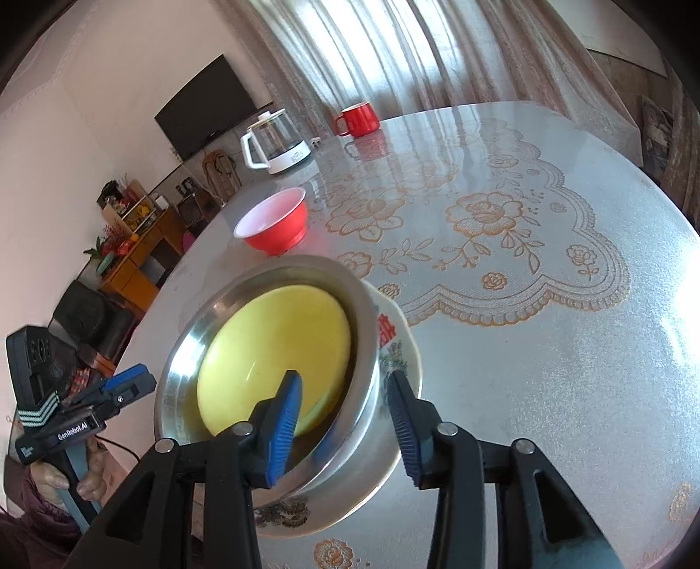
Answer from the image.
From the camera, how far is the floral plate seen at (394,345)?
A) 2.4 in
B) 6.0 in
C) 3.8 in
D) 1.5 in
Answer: B)
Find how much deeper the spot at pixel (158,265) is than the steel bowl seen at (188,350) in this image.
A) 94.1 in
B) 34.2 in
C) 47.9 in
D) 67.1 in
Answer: A)
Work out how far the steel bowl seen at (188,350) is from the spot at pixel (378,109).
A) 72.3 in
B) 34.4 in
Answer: A)
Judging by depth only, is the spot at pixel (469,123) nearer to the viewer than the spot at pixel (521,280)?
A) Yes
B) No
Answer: B)
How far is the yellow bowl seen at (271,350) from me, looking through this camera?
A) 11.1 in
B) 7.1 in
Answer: B)
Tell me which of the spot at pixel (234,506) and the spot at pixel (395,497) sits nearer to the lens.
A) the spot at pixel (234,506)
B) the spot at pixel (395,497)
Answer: A)
